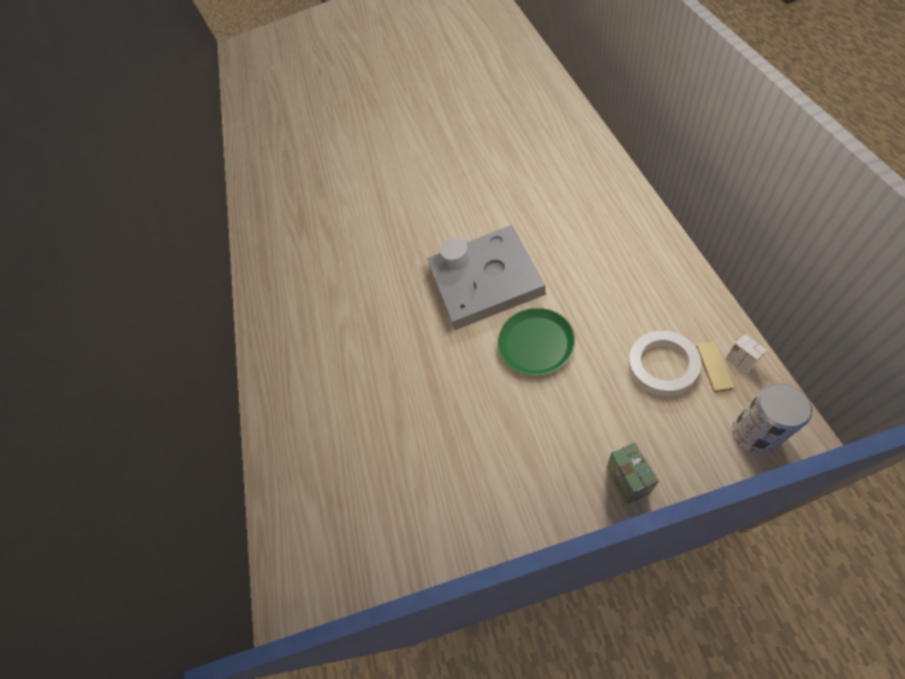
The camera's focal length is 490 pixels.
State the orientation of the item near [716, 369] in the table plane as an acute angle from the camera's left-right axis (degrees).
85

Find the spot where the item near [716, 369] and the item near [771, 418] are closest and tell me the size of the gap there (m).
0.04

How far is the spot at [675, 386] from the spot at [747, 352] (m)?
0.12

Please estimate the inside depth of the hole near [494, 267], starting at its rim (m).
0.01

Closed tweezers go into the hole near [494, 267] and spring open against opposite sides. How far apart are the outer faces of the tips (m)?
0.04

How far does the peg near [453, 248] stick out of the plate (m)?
0.04

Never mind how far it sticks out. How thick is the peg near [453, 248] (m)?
0.05

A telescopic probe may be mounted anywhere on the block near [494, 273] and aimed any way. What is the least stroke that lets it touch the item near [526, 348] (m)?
0.02

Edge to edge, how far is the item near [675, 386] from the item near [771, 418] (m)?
0.08

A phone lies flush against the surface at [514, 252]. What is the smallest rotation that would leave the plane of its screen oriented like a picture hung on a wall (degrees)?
90

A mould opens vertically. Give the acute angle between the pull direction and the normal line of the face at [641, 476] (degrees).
0

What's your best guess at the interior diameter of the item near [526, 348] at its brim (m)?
0.13

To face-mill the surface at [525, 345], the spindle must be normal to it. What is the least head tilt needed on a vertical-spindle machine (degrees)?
0

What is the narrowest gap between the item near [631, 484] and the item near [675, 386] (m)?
0.12

